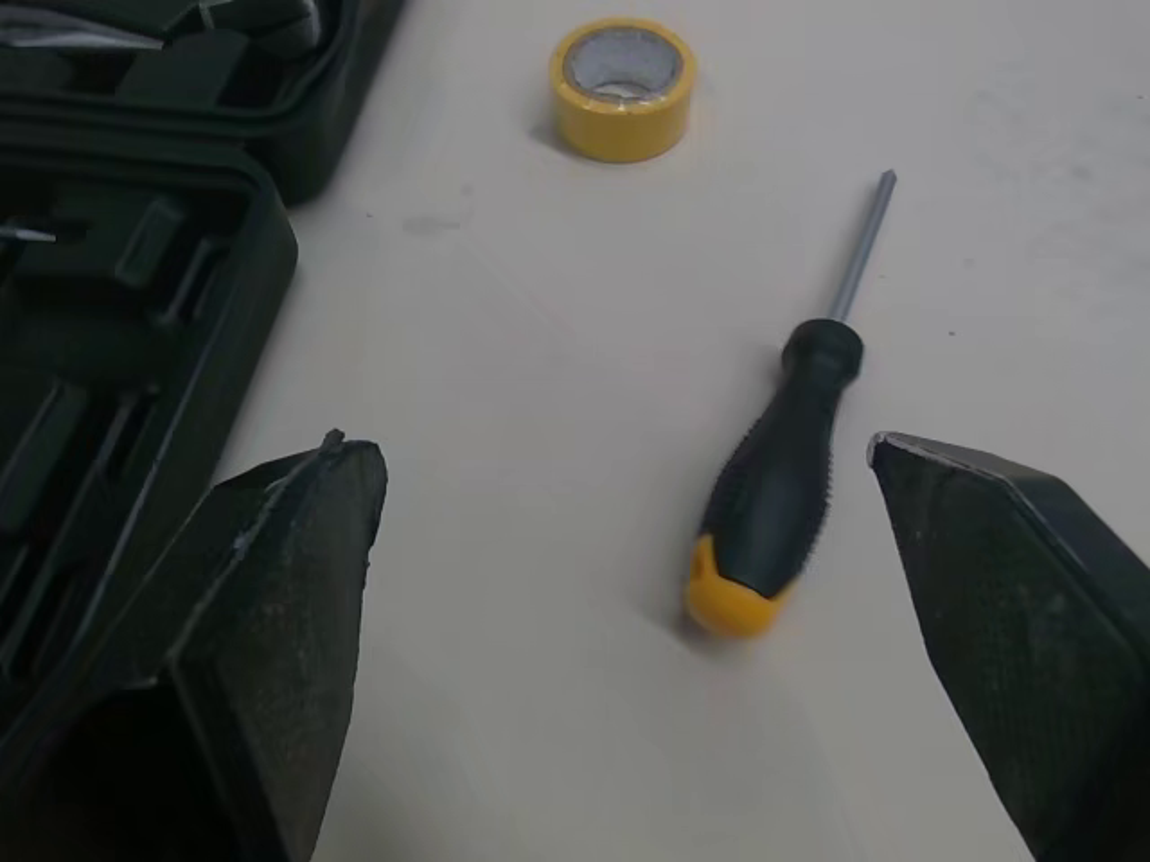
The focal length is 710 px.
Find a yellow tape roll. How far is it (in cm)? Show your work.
Location: (620, 70)
Edge pixels: (554, 89), (690, 89)
Span in pixels = 690 − 554 = 136 px
Real span ≈ 4.3 cm
Distance from the camera = focal length × real span ÷ span in pixels = 710 × 4.3 ÷ 136 = 22.4 cm
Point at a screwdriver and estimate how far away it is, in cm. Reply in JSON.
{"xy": [764, 512], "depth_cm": 15.3}
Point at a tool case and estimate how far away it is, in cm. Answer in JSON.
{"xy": [157, 160], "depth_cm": 19.7}
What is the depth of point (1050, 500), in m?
0.067
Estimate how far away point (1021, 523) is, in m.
0.066
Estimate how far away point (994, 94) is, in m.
0.256
